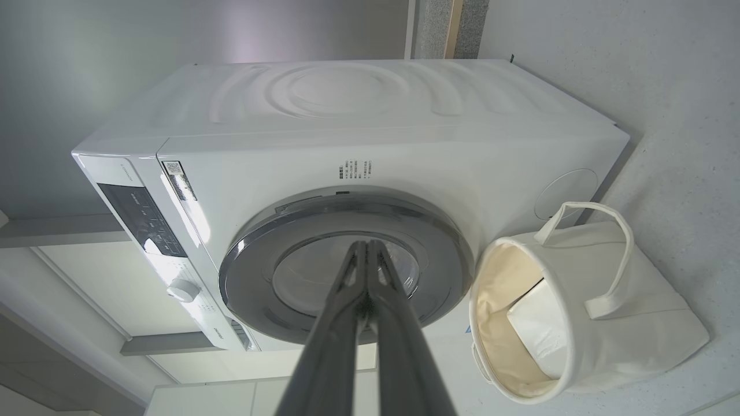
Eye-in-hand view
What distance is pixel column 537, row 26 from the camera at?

25.6 inches

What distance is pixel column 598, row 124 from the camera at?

17.7 inches

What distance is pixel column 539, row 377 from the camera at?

20.4 inches

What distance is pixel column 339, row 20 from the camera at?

44.5 inches

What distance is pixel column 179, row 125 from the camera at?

16.7 inches

